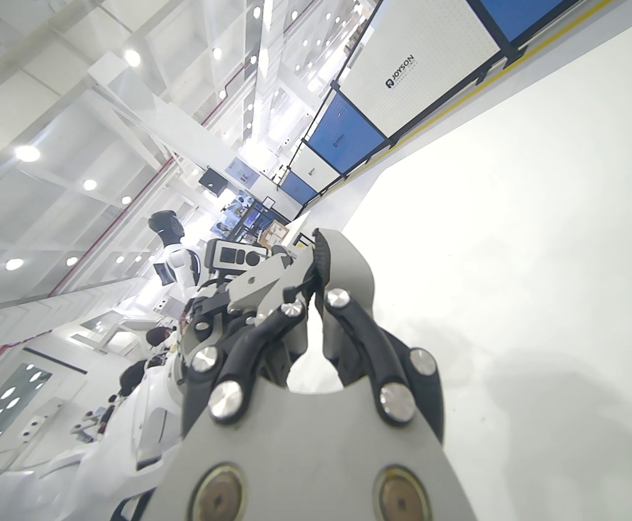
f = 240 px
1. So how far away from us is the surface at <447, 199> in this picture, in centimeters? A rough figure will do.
I'd estimate 33 centimeters.
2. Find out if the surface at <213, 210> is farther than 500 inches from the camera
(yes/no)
No.
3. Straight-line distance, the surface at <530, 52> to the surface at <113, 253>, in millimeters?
Just about 9209 millimeters.
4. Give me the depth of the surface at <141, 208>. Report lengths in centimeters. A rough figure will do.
About 619 centimeters from the camera.
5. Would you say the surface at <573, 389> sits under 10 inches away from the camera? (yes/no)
Yes.
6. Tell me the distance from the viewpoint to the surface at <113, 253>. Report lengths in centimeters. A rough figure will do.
Close to 649 centimeters.
